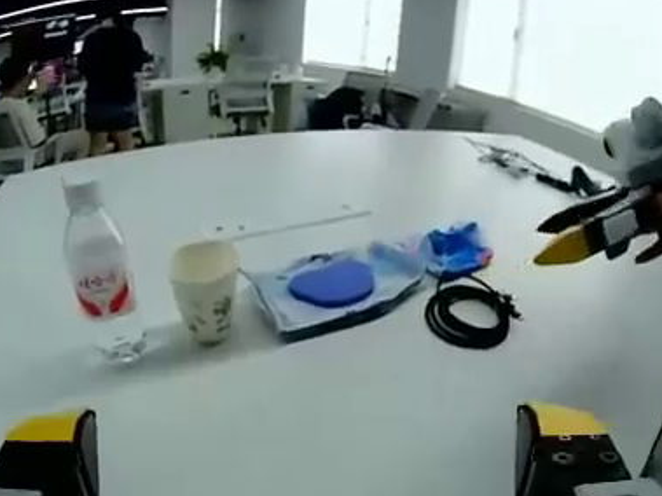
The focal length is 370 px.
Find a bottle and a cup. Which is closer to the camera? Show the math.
Bottle: pixel (93, 245), depth ≈ 25.4 cm
Cup: pixel (206, 266), depth ≈ 36.2 cm
Depths: 25.4 < 36.2
Answer: bottle
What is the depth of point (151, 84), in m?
2.747
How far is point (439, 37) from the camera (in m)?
2.480
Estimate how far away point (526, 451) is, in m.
0.077
